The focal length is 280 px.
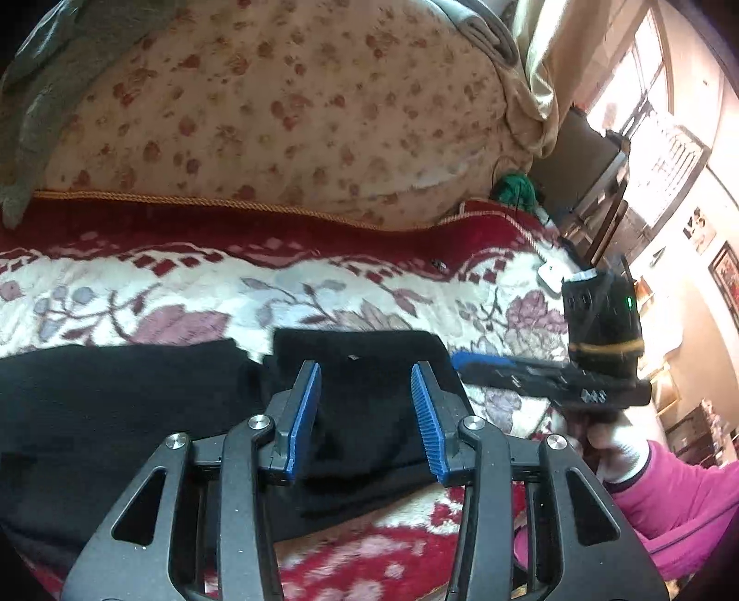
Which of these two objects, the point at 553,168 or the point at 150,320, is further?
the point at 553,168

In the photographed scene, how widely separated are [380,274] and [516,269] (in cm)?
28.7

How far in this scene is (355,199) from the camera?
1.518ft

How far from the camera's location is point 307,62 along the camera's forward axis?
1.056 feet

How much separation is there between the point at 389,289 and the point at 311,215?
0.173 metres

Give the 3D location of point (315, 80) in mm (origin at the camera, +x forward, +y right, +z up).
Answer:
(347, -80, 355)

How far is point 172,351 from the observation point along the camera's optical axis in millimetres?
173

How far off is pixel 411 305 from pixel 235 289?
8.87 inches

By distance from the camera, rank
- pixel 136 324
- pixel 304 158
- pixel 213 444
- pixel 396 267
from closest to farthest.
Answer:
pixel 213 444 → pixel 136 324 → pixel 304 158 → pixel 396 267

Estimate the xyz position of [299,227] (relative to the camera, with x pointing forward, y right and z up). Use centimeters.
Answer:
(41.2, -10.0, 11.5)

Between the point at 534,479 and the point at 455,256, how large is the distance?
522 mm

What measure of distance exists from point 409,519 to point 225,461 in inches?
7.60

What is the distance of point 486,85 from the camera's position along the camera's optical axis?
0.486m

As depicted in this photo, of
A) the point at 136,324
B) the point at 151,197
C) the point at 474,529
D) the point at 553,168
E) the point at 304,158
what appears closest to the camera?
the point at 474,529

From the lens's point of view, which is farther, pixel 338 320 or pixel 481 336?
pixel 481 336

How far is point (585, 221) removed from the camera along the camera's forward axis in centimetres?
101.2

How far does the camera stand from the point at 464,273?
53.4 centimetres

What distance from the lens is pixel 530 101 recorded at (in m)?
0.516

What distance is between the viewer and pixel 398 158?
48.7 cm

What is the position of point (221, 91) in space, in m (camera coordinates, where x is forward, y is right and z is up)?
(0.279, -0.202, 0.297)

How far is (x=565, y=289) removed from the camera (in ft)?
0.744

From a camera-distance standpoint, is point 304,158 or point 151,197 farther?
point 304,158

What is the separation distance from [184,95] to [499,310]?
2.055ft
